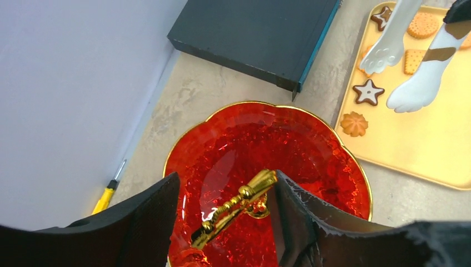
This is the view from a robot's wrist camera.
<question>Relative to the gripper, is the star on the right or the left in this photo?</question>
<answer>Right.</answer>
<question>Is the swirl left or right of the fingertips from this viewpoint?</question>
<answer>Right.</answer>
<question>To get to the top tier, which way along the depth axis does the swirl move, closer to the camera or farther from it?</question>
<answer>Closer.</answer>
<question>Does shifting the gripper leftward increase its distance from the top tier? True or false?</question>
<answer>True.</answer>
